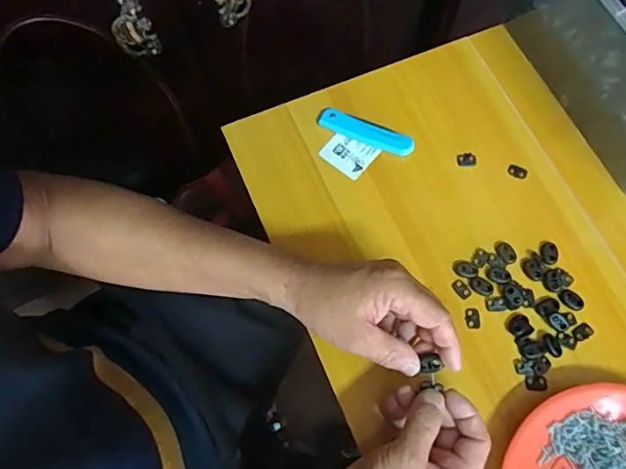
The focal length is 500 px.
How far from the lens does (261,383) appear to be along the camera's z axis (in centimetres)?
54.7

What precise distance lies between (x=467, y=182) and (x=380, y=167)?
0.295ft

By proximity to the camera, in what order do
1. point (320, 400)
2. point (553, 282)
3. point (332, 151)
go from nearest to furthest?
point (553, 282), point (332, 151), point (320, 400)

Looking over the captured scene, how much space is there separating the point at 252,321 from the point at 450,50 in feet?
1.227

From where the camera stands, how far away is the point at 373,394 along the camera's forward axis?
0.443 meters

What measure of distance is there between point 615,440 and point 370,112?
1.225ft

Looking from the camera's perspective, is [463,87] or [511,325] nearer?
[511,325]

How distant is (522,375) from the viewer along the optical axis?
446 mm

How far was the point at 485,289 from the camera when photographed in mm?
471

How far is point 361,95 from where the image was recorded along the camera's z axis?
536 millimetres

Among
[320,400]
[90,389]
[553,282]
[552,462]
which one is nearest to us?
[90,389]

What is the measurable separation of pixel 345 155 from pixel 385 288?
0.654 ft

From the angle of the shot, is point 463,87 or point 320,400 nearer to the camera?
point 463,87

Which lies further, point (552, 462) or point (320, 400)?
point (320, 400)

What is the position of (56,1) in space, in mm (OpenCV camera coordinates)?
(-235, -214, 460)

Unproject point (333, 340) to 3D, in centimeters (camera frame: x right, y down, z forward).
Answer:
(1.5, 7.8, 36.9)

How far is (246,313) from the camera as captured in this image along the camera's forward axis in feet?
1.852

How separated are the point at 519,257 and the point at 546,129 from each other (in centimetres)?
15.9

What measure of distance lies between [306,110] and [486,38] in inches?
8.97

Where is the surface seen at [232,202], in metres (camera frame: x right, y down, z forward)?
(-0.125, -0.050, 0.781)

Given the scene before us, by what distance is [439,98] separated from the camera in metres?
0.531

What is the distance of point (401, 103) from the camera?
1.740ft

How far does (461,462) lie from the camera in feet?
1.214
